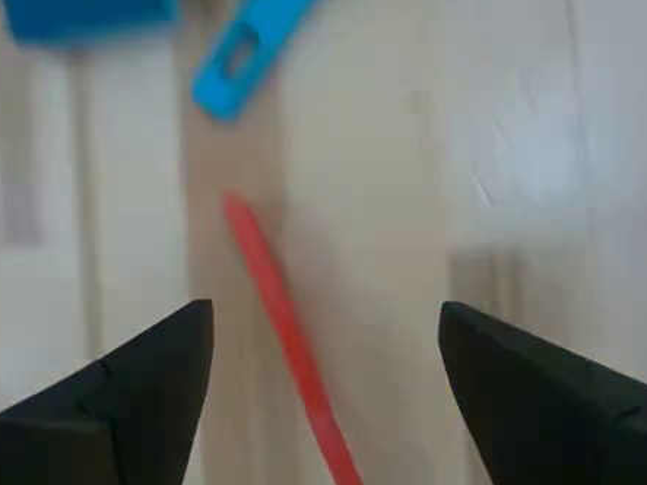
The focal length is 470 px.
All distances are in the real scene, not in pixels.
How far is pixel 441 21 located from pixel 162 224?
13.6cm

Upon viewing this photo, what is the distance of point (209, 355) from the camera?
0.324ft

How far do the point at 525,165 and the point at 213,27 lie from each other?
0.449 ft

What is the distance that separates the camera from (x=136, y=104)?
7.89 inches

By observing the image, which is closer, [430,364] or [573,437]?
[573,437]

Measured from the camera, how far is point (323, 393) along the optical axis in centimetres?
17.7

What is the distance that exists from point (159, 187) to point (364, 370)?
11.2 cm

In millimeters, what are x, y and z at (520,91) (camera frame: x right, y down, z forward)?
(70, -54, 176)

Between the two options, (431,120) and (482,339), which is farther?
(431,120)

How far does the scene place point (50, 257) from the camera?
20.1 centimetres

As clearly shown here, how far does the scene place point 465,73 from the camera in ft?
0.589

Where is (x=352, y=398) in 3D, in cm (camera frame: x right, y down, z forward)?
(1.0, 5.7, 17.6)

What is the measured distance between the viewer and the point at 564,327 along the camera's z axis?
167 millimetres

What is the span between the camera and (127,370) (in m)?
0.068

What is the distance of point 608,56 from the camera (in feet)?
0.565

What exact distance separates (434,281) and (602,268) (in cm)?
5.5

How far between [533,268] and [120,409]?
14.9 cm

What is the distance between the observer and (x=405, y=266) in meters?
0.177

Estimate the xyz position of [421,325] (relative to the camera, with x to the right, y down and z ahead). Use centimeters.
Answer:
(3.5, 3.0, 17.4)

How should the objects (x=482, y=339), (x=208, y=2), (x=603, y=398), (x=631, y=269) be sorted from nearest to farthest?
(x=603, y=398), (x=482, y=339), (x=631, y=269), (x=208, y=2)

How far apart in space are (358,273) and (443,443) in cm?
6.6

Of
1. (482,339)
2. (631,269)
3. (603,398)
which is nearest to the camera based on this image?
(603,398)
